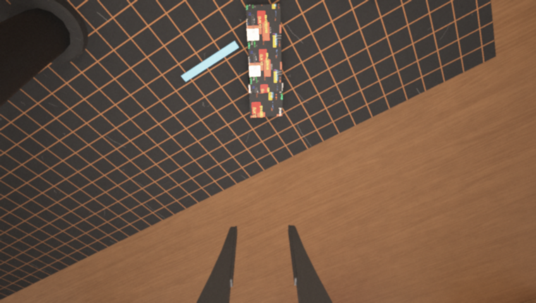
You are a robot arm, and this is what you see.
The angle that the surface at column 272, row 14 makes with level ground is 15°.
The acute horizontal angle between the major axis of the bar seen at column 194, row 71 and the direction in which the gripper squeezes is 31°.
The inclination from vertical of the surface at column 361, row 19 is 90°.
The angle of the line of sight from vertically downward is 38°.
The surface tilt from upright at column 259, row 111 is 90°.
